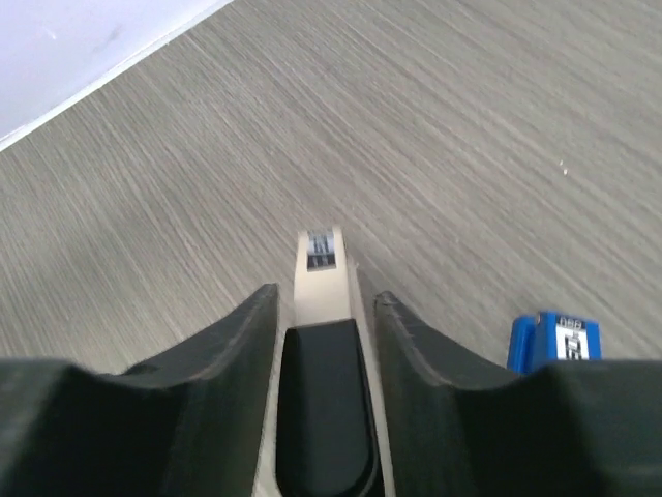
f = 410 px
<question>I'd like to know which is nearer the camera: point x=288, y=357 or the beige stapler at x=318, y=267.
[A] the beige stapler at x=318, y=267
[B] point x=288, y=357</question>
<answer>B</answer>
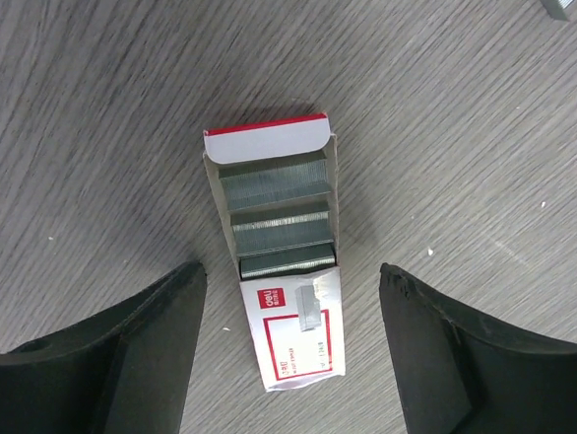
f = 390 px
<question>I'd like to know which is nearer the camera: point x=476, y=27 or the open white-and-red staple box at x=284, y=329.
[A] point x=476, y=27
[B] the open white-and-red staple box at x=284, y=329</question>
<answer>A</answer>
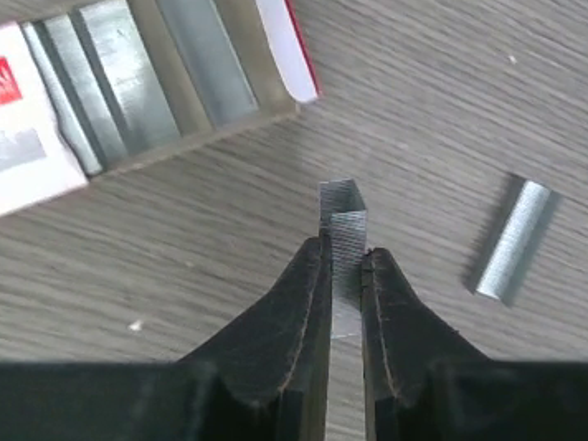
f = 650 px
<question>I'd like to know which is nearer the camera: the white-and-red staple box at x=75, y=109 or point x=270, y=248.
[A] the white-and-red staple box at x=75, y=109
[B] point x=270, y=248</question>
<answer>A</answer>
